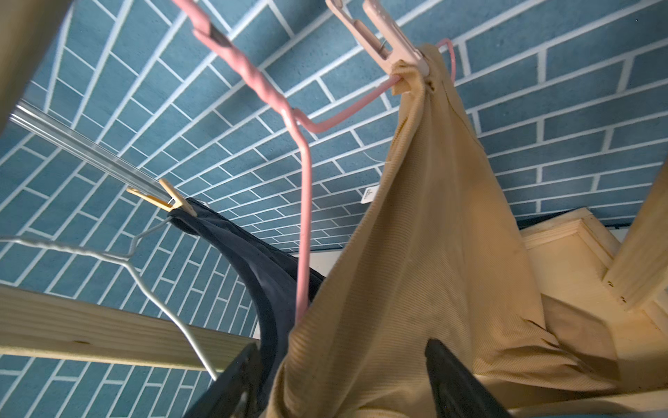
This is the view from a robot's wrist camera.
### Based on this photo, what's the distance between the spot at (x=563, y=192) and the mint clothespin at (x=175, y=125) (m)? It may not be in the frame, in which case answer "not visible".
not visible

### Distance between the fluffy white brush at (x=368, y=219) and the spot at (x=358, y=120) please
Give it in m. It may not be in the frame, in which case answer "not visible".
not visible

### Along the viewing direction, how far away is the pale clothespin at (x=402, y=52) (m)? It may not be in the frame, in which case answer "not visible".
0.135

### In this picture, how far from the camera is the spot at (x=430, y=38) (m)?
0.248

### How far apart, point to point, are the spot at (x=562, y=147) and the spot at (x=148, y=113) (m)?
0.637

